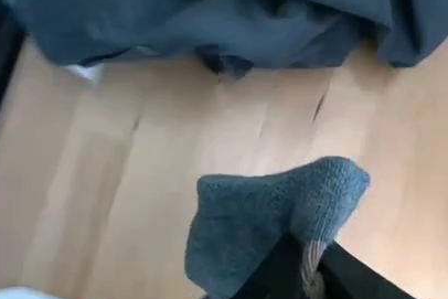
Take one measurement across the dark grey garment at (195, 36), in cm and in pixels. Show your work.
Physical size ≈ 29.4 cm
Endpoints: (32, 36), (446, 36)
Size in pixels = 446 − 32 = 414 px
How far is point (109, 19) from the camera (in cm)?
20.6
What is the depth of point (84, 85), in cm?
27.5
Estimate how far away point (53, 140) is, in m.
0.269
